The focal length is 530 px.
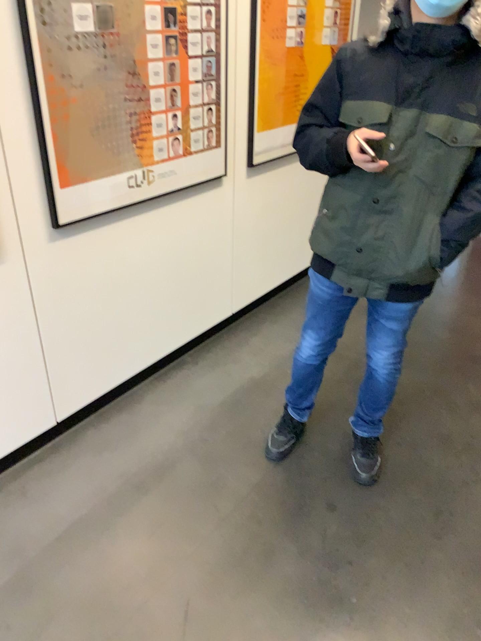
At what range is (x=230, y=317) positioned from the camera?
2922 mm

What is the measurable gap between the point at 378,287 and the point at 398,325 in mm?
192

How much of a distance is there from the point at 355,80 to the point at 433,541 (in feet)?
4.73

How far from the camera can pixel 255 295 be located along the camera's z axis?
3.01 meters

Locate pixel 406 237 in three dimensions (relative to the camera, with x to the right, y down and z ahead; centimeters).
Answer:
(45, -21, 145)

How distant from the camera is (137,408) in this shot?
2.30 meters

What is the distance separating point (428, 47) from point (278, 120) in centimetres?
137

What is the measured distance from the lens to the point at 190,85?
6.86 ft

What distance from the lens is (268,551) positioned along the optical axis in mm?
1688

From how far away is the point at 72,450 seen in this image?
2.06 m

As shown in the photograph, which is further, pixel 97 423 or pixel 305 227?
pixel 305 227

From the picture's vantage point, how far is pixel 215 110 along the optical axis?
88.5 inches

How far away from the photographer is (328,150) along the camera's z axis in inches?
57.3

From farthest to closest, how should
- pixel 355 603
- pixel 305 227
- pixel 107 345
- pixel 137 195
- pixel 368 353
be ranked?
pixel 305 227
pixel 107 345
pixel 137 195
pixel 368 353
pixel 355 603

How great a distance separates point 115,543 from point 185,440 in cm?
52

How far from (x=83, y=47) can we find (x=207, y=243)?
1052 millimetres

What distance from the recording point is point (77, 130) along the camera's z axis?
172cm

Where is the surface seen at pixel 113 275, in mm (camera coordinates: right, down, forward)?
(-496, -149, 2080)

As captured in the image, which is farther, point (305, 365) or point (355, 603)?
point (305, 365)

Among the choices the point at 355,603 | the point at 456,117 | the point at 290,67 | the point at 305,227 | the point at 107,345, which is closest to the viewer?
the point at 456,117

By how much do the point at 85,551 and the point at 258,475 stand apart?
643 millimetres

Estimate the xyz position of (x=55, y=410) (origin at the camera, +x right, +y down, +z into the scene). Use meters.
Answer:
(-0.71, 0.37, 2.04)

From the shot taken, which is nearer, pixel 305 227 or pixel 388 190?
pixel 388 190
